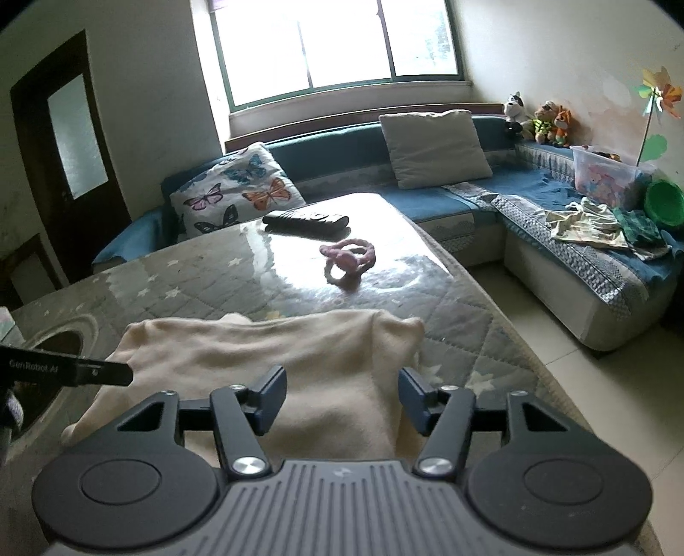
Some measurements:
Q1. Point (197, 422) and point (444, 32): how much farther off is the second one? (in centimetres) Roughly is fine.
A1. 187

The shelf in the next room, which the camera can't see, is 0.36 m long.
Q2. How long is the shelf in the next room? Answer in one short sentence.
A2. The shelf is 0.36 m long.

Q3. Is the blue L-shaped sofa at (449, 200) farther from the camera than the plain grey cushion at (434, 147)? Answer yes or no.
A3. No.

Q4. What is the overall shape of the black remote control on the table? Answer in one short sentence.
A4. The remote control is long and narrow.

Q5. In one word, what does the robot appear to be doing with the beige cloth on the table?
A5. Folding

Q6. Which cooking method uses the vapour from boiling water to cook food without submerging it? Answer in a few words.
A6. Steaming the food

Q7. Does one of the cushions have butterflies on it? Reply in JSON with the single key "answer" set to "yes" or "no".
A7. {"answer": "yes"}

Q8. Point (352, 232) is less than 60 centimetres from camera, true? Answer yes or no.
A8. Yes.

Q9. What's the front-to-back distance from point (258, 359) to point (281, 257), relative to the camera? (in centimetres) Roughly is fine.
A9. 20

